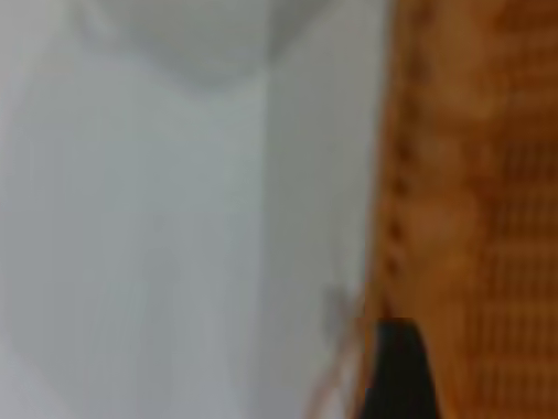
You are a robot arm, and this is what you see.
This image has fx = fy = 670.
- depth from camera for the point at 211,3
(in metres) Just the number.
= 0.317
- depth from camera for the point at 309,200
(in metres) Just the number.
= 0.313
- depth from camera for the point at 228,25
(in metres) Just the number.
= 0.313
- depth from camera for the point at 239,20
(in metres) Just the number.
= 0.310
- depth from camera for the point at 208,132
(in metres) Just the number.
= 0.323
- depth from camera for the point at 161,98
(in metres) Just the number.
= 0.328
